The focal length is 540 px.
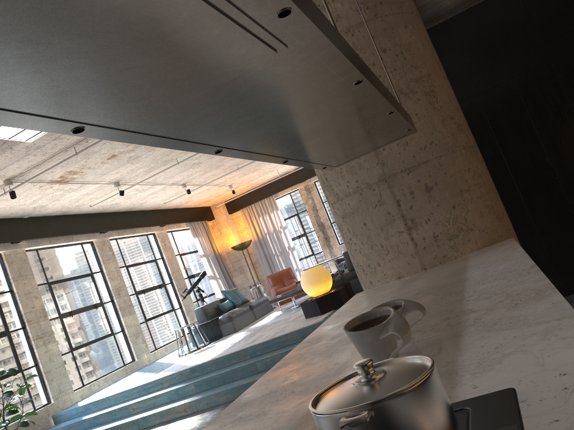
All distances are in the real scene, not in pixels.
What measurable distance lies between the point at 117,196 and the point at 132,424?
15.2ft

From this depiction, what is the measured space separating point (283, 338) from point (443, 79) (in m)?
4.45

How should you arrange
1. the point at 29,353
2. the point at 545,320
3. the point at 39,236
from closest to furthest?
the point at 545,320 → the point at 29,353 → the point at 39,236

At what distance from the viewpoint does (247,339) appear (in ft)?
26.5

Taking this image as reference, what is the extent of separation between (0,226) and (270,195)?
7901 mm

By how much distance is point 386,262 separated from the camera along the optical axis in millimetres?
3379

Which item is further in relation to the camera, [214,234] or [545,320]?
[214,234]

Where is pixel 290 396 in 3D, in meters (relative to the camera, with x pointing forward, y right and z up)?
(1.48, 0.01, -0.49)

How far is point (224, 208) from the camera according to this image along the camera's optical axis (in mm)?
15653

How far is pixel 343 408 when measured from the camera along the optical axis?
777mm

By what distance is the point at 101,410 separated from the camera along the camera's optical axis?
26.2 feet

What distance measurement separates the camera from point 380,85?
1.94 metres

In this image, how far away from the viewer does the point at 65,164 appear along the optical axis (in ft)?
24.1

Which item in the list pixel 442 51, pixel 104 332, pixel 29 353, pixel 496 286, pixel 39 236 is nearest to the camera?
pixel 496 286

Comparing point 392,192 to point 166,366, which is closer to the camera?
point 392,192

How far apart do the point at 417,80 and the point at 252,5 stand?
2.66 metres

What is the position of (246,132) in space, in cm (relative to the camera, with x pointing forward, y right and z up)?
(164, -12, 25)

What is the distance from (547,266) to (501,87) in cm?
184

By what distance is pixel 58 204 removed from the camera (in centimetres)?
922

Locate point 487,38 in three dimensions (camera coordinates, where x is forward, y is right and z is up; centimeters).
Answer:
(545, 201, 178)

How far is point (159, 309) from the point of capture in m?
12.0

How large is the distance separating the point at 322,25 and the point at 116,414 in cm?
753
